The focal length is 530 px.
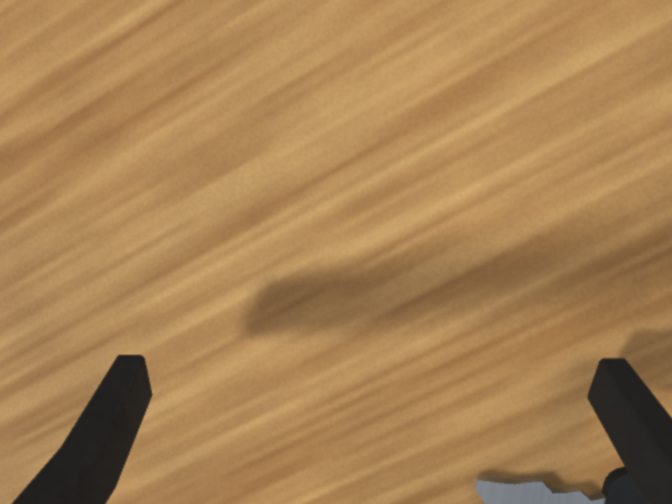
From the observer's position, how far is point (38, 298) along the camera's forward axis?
0.143 metres

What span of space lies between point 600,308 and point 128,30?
0.131m

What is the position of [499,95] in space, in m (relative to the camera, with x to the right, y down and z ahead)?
(0.037, -0.036, 0.119)

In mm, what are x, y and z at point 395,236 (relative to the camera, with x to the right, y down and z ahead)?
(14, -4, 128)

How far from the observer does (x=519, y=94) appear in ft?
0.387

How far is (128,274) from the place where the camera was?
0.453 feet

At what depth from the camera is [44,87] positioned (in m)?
0.132

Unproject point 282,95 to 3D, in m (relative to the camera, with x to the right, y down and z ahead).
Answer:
(-0.013, -0.037, 0.125)

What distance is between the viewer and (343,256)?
5.12 inches

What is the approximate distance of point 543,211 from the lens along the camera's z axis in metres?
0.122

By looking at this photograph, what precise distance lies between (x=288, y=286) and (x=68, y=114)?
70mm

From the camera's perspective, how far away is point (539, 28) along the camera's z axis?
0.377 feet

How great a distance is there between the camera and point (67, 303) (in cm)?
14.2

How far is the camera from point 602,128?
0.384 feet
